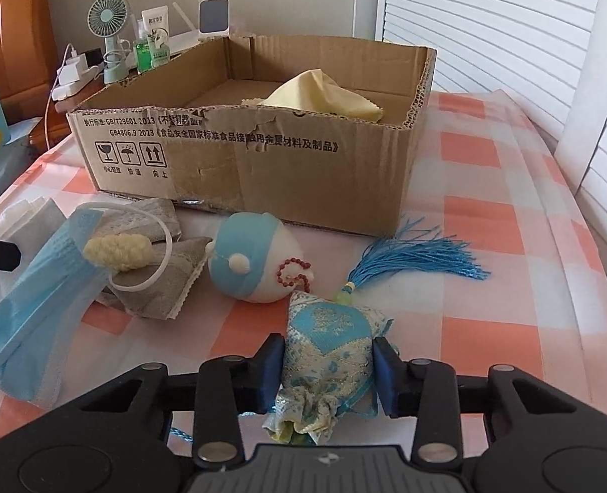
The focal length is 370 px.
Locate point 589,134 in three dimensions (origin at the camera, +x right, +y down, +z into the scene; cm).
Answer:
(28.1, -11.6, 27.9)

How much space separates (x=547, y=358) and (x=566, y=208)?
0.513 feet

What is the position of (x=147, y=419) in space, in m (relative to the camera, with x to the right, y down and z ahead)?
(-0.032, 0.034, 0.065)

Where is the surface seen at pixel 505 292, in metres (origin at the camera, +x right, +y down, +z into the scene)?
(0.116, 0.026, 0.193)

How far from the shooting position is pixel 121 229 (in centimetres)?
21.5

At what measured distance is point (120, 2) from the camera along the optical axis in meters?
0.625

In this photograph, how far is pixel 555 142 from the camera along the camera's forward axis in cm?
37.5

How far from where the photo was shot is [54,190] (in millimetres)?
302

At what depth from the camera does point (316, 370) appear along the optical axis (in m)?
0.120

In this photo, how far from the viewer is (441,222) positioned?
0.241 metres

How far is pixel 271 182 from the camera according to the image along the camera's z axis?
0.728ft

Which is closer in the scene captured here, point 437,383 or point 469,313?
point 437,383

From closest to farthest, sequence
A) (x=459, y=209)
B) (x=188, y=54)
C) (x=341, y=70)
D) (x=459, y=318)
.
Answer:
1. (x=459, y=318)
2. (x=459, y=209)
3. (x=188, y=54)
4. (x=341, y=70)

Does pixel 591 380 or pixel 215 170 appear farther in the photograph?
pixel 215 170

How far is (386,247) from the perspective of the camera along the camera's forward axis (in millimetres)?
225

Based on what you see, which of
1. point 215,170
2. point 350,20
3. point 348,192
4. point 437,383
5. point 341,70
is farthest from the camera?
point 350,20

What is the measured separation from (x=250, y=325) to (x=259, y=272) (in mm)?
33

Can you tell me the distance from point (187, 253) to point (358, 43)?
310 millimetres

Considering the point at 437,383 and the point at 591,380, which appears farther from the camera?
the point at 591,380

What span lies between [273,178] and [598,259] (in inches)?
9.33

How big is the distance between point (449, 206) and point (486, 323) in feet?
0.336

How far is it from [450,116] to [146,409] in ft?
1.297

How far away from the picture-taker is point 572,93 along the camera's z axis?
32.5 centimetres
